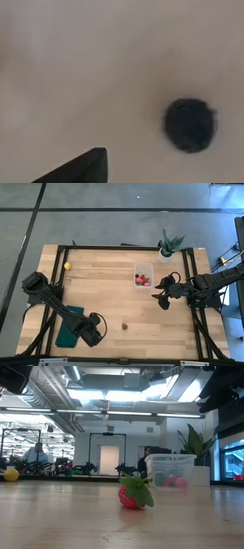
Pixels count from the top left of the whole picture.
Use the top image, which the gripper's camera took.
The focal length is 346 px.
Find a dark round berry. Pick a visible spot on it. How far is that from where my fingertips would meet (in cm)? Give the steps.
Where the fingertips would meet: at (199, 162), depth ≈ 11.0 cm
Dark round berry: at (190, 123), depth ≈ 14.4 cm
Ahead = object depth − fingertip depth = 14.4 − 11.0 = 3.4 cm
Right of the fingertips ≈ -0.1 cm
Down from the fingertips ≈ -1.0 cm
Distance = √(ahead² + right² + down²) = √(3.4² + (-0.1)² + (-1.0)²) = 3.5 cm
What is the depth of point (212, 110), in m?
0.15
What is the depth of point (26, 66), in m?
0.14
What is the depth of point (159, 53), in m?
0.15
